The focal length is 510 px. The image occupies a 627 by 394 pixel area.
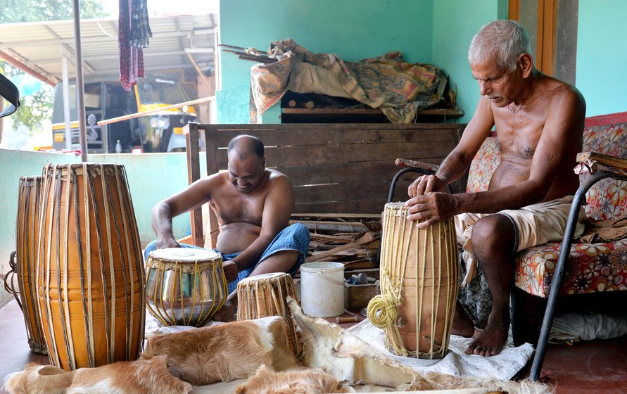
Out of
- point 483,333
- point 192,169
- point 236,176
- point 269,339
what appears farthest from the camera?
point 192,169

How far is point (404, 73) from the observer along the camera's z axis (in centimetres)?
554

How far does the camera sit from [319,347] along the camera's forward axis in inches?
82.8

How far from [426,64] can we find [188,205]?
341cm

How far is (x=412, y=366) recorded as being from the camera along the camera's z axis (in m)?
2.24

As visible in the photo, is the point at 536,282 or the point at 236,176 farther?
the point at 236,176

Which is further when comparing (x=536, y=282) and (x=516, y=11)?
(x=516, y=11)

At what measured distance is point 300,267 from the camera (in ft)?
11.1

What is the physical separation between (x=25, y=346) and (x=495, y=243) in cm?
245

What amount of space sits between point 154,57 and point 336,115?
6.91 metres

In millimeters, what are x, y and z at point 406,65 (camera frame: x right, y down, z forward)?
(1036, -1471, 5688)

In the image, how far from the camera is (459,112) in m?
5.37

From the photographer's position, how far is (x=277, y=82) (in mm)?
5020

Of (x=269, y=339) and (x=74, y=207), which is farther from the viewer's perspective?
(x=269, y=339)

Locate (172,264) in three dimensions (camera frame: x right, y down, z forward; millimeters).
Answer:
(-656, 313, 2379)

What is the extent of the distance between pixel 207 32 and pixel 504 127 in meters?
7.93

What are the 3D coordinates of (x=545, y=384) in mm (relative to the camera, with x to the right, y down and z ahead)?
(887, 719, 1955)

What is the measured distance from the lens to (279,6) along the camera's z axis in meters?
5.75

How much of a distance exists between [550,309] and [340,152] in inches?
122

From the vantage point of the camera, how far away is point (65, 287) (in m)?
1.53

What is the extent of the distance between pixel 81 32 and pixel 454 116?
6.58 m

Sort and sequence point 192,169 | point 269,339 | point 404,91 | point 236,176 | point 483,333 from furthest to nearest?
1. point 404,91
2. point 192,169
3. point 236,176
4. point 483,333
5. point 269,339

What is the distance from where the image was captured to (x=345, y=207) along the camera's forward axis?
504 centimetres
